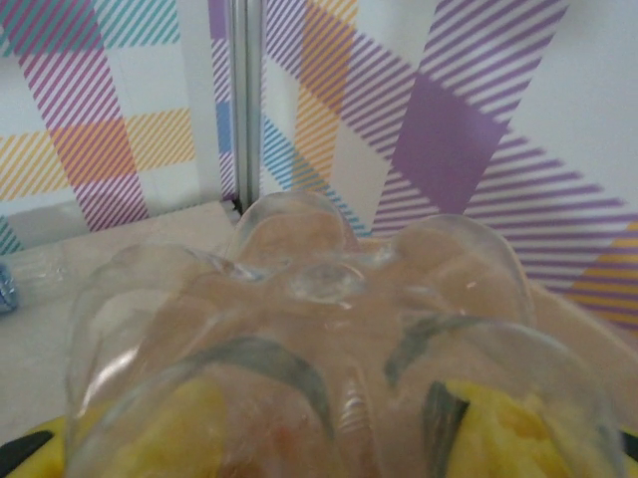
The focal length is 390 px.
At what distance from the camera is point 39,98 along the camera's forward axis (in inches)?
17.70

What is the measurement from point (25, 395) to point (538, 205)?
51.9cm

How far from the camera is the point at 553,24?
20.6cm

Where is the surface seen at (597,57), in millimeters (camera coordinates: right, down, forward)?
(141, -91, 193)

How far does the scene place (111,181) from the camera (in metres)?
0.564

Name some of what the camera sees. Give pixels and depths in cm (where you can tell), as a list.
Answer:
- clear plastic bottle (329,319)
- metal corner post (246,100): 55.8 cm

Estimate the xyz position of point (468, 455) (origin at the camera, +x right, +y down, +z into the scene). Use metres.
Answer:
(0.022, 0.031, 0.056)

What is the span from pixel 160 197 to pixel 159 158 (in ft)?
0.236

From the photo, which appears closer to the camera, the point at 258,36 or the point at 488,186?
the point at 488,186

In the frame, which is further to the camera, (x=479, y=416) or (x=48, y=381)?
(x=48, y=381)

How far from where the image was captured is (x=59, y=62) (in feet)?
1.433

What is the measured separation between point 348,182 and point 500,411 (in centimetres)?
37.2

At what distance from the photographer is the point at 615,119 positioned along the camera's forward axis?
0.637 ft

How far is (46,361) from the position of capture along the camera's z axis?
0.445 metres

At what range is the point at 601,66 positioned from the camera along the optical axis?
19.3 cm

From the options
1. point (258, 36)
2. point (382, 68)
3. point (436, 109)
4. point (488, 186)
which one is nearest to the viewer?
point (488, 186)

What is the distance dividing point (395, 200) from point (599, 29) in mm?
199

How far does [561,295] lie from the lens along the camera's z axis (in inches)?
9.73
